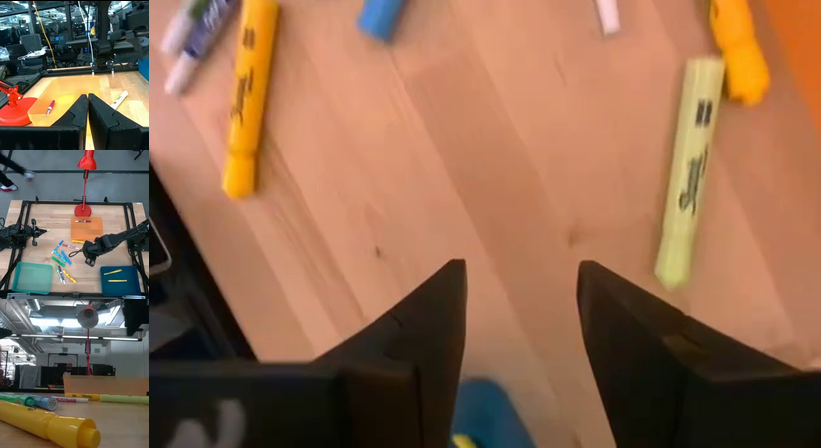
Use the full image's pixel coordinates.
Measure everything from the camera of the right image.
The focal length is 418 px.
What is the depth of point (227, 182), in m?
0.260
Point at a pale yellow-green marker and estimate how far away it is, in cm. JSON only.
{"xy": [688, 171], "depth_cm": 21.6}
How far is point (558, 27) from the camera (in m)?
0.229
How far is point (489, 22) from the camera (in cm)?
23.4
